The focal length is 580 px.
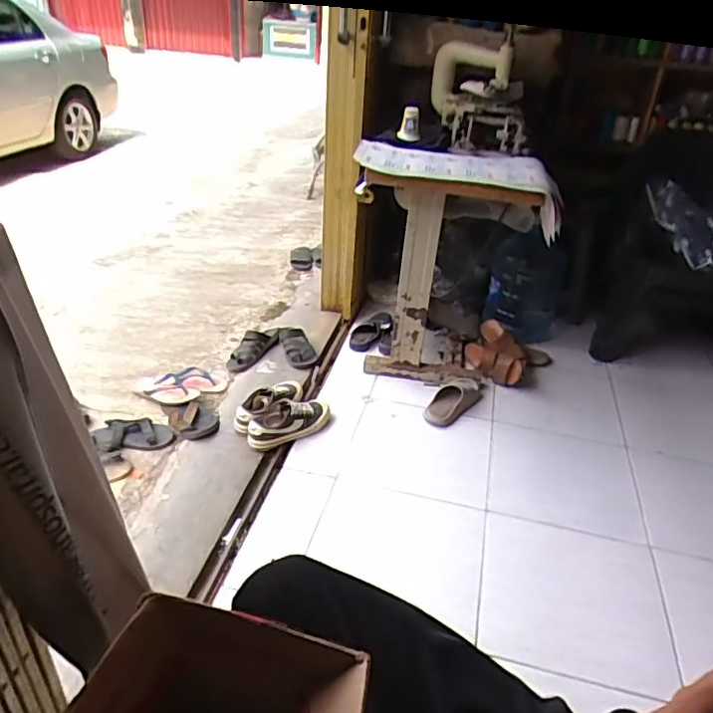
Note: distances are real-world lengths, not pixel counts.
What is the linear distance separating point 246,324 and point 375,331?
521mm

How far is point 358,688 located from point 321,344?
1.728m

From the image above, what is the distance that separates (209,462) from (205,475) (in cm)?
5.4

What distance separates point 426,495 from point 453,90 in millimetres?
1177

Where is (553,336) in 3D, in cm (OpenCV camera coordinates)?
(73.6, -7.6, 218.7)

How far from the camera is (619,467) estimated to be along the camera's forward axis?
1640mm

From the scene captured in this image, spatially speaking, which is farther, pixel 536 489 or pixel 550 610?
pixel 536 489

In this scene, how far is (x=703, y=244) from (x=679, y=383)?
1.487 feet

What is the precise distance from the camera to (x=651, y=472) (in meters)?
1.596

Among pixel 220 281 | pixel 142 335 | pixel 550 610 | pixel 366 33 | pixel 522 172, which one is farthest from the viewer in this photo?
pixel 220 281

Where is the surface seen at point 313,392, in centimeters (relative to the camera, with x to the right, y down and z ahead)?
(-13.7, 11.5, 184.3)

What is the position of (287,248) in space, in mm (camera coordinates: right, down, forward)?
(-346, -540, 2921)

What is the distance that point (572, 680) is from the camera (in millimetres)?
1097

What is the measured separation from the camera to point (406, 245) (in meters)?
1.600

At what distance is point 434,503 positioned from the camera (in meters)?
1.502

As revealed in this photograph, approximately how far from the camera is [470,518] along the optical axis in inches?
57.50

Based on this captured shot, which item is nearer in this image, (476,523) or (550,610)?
(550,610)

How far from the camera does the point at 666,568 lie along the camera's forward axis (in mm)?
1347

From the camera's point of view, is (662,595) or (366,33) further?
(366,33)

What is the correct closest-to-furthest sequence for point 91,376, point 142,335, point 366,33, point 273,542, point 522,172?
point 273,542 < point 522,172 < point 366,33 < point 91,376 < point 142,335

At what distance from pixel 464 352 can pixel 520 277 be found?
33.3 cm

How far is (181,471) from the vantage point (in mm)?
1533

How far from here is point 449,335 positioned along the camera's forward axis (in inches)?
80.43
